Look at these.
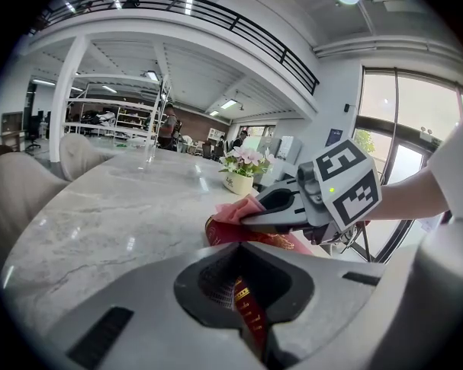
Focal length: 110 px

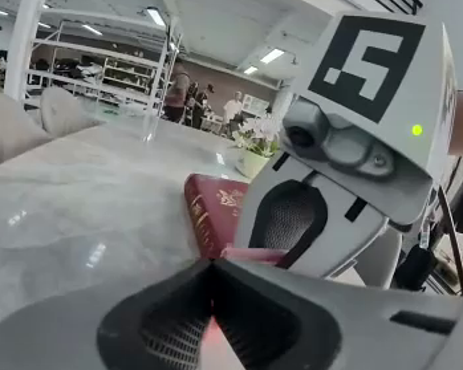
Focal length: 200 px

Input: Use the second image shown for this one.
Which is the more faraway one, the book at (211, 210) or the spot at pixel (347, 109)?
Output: the book at (211, 210)
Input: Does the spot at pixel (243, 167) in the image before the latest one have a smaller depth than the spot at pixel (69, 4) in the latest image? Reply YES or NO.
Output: YES
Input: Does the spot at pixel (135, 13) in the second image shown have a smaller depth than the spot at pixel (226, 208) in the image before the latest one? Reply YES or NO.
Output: NO
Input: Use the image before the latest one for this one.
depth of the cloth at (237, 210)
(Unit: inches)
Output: 6.8in
